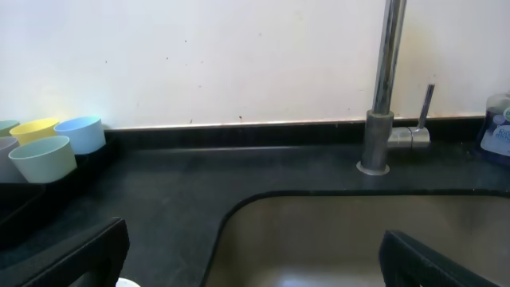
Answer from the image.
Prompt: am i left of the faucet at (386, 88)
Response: yes

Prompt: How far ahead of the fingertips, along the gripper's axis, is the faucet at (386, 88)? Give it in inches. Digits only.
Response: 10.9

